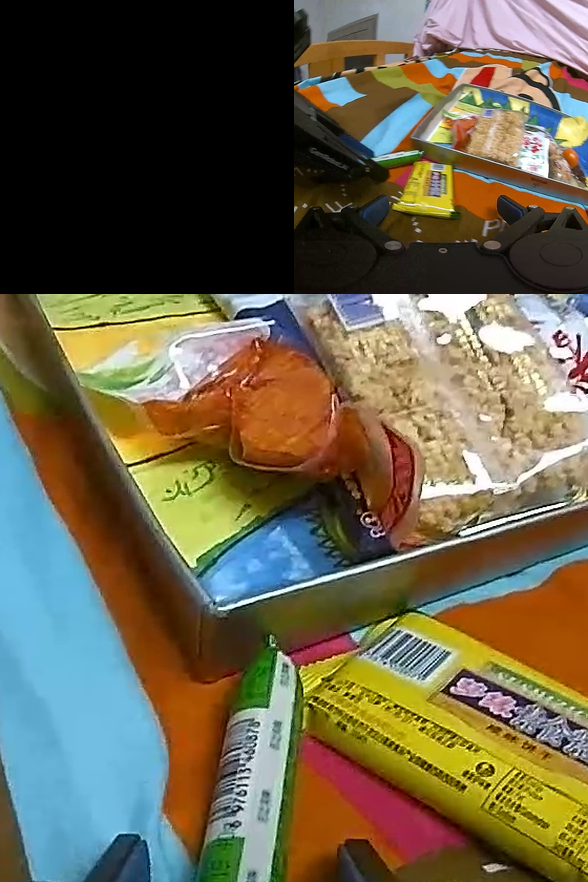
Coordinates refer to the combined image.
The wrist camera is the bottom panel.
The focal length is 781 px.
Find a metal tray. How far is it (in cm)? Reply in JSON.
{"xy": [206, 625], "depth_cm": 18.4}
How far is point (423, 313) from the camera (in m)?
0.232
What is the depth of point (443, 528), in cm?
22.0
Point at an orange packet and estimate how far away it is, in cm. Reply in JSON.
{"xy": [274, 420], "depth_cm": 22.8}
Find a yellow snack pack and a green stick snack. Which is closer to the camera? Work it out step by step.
Yellow snack pack: pixel (510, 756), depth ≈ 17.0 cm
Green stick snack: pixel (243, 866), depth ≈ 13.8 cm
Depths: 13.8 < 17.0
Closer to the camera: green stick snack
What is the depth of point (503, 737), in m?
0.174
